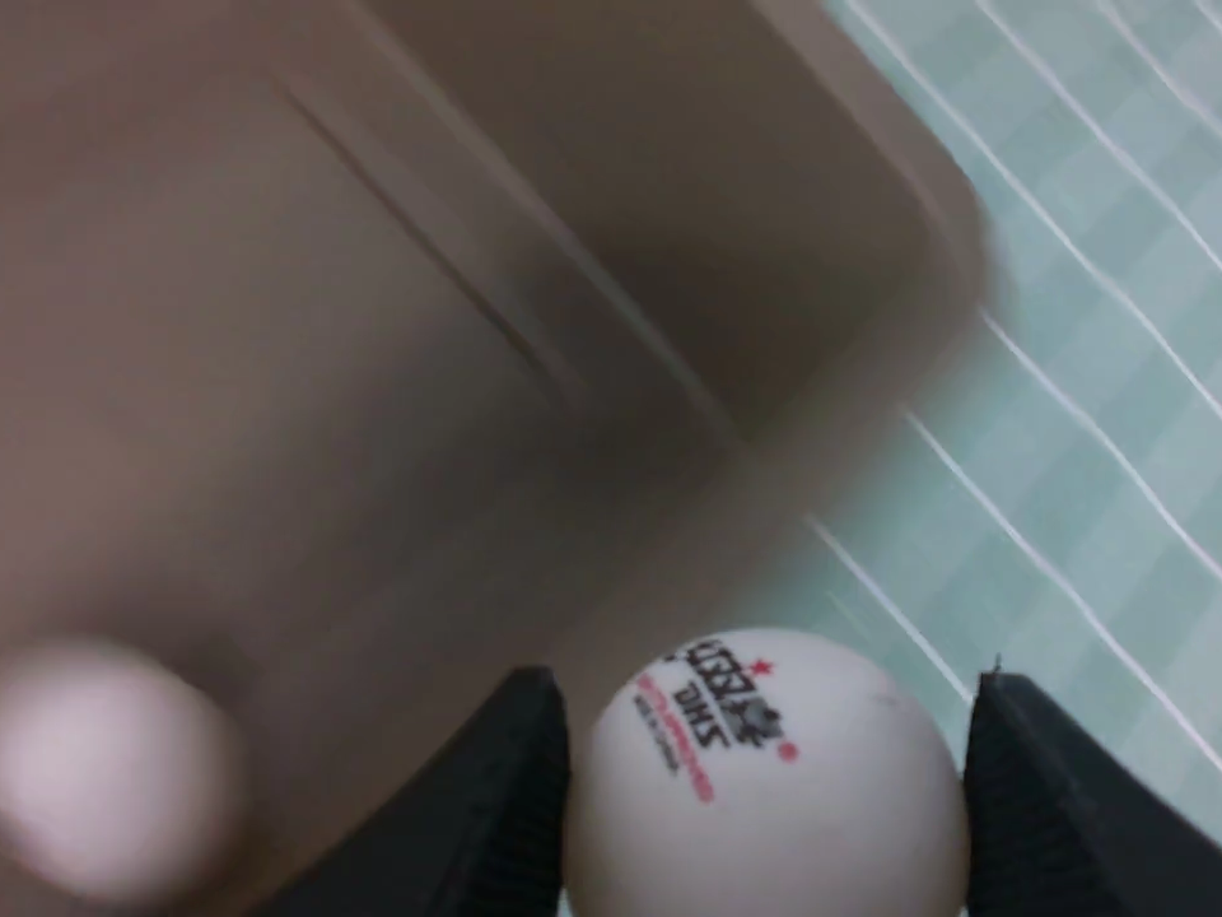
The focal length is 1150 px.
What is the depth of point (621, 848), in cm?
10.1
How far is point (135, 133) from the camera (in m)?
0.279
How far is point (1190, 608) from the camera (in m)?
0.352
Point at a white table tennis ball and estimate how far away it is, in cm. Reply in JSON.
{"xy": [769, 797], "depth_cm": 10.0}
